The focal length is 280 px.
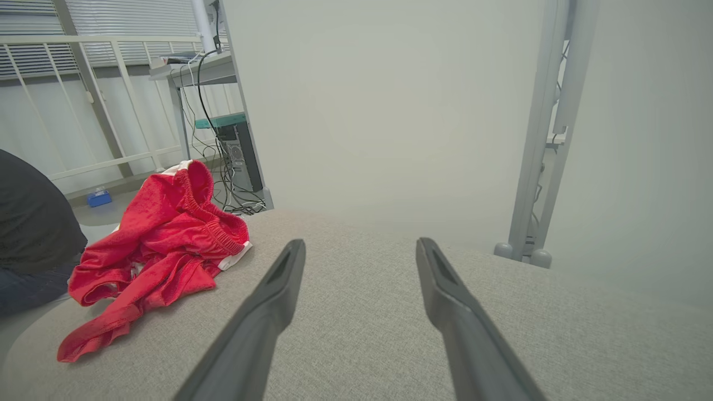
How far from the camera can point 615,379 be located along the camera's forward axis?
0.20 m

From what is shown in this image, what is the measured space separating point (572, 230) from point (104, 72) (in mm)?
3017

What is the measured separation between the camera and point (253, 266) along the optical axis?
0.39 meters

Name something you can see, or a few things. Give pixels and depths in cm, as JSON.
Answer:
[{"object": "garment", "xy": [161, 245], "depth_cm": 36.3}]

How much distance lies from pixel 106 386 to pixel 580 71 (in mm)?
760

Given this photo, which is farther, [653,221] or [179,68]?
[179,68]

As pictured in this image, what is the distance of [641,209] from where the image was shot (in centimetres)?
45.7

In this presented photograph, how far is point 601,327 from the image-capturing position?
0.25m

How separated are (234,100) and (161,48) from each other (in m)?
0.60

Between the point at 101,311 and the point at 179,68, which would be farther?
the point at 179,68

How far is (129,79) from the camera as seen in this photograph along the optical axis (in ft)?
6.64

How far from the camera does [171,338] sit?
28.6 centimetres

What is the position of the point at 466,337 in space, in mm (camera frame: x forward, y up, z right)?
(68, -28, 28)

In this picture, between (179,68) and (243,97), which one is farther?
(179,68)

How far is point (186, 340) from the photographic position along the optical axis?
281mm

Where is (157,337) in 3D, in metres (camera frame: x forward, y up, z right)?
(0.291, -0.123, -0.214)

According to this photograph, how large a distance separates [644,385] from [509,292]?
129mm

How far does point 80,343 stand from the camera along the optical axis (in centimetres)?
27.3
